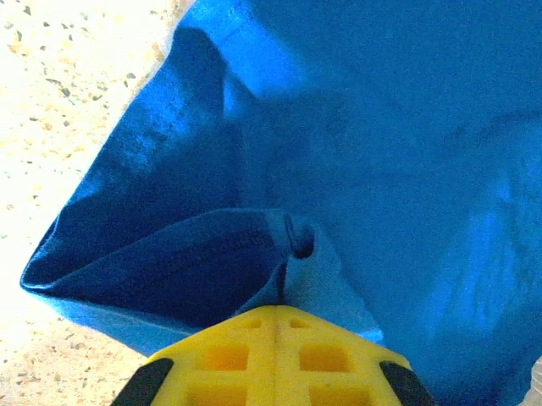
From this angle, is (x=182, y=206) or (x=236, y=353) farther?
(x=182, y=206)

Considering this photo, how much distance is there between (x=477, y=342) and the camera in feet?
1.17

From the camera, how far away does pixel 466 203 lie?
0.892ft

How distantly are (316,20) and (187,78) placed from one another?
7.2 centimetres

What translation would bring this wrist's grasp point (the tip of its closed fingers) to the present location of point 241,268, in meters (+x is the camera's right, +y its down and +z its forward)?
(-0.013, -0.008, 0.039)

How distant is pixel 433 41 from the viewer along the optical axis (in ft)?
0.67

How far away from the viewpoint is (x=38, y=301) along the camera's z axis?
13.9 cm

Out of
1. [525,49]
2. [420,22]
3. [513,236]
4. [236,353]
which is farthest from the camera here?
[513,236]

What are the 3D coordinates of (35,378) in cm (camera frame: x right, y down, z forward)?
(-10.7, 8.0, 14.8)

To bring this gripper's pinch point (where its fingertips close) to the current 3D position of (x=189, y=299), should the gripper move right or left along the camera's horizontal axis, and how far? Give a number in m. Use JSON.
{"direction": "left", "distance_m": 0.035}

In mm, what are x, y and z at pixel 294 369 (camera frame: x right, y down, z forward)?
(4, 31, 60)

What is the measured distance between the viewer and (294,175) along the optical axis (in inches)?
7.12

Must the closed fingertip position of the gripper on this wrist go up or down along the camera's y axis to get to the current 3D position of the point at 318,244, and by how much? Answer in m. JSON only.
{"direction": "up", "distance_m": 0.020}

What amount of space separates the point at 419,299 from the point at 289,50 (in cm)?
23.0

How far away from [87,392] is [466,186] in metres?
0.29

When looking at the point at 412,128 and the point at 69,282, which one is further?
the point at 412,128

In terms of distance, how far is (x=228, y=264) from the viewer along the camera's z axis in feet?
0.43

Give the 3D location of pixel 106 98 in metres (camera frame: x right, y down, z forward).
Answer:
(-0.065, -0.041, 0.130)

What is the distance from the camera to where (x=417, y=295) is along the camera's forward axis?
276 mm

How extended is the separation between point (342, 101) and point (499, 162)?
184mm

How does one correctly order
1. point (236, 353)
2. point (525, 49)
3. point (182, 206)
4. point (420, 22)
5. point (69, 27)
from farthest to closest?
point (525, 49) → point (420, 22) → point (182, 206) → point (69, 27) → point (236, 353)

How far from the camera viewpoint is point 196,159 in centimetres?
15.1

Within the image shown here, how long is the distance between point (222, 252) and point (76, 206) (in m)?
0.06

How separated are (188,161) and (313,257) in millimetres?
76

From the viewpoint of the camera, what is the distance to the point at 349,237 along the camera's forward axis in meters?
0.22

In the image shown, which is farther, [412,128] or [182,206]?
[412,128]

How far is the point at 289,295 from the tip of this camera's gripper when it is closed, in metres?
0.01
